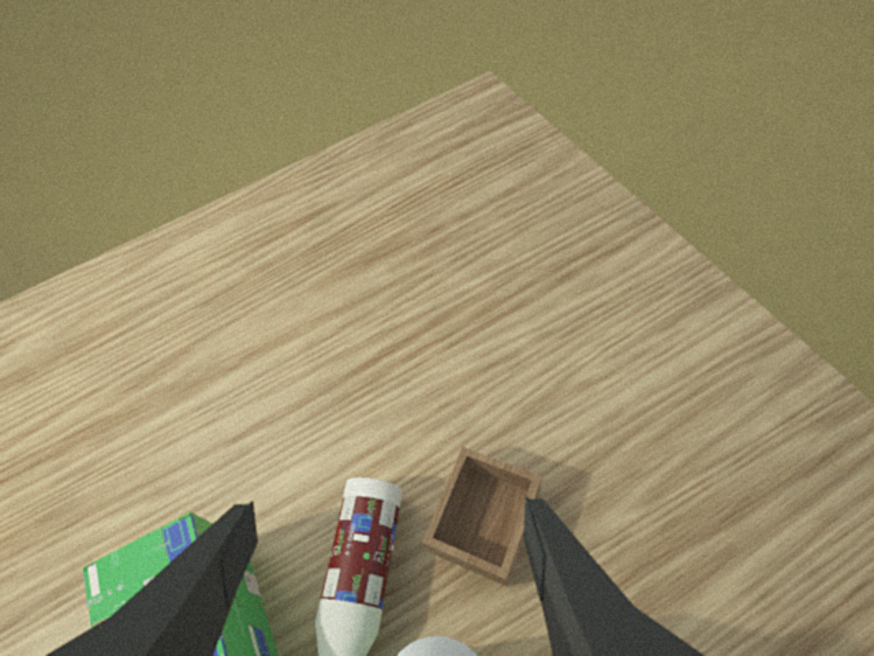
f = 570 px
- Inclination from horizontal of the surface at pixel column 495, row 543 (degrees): 0
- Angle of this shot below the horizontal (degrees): 57
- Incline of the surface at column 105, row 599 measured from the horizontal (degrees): 0
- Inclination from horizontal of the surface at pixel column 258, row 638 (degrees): 90
